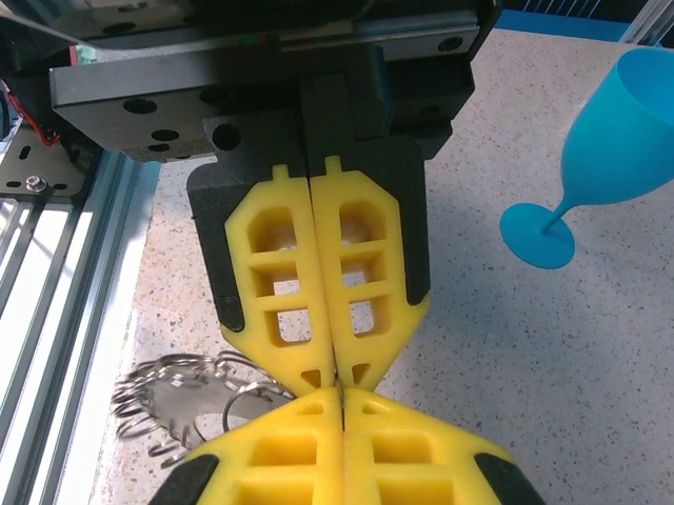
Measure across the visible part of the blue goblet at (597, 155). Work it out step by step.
Real size ≈ 6.8 cm
Edges: (567, 133), (648, 193)
Apparent size = √((648 - 567)² + (193 - 133)²) = 101 px
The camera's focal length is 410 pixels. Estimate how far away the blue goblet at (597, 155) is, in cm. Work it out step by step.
Distance from the camera = focal length × real size / apparent size = 410 × 6.8 / 101 = 27.6 cm
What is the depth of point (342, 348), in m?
0.10
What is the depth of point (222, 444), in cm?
6.7
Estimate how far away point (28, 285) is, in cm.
30.2
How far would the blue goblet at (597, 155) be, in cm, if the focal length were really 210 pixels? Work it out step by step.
Distance from the camera = focal length × real size / apparent size = 210 × 6.8 / 101 = 14.1 cm
